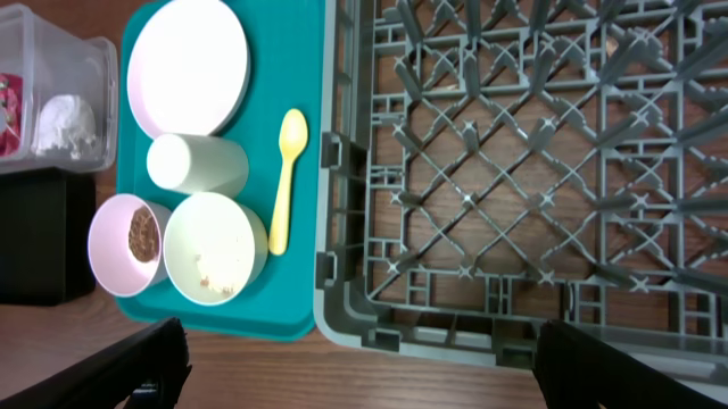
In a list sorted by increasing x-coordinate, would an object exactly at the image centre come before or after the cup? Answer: After.
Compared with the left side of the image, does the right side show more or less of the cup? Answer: Less.
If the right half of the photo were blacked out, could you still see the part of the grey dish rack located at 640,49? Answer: No.
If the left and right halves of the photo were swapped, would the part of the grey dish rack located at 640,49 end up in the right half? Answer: No.
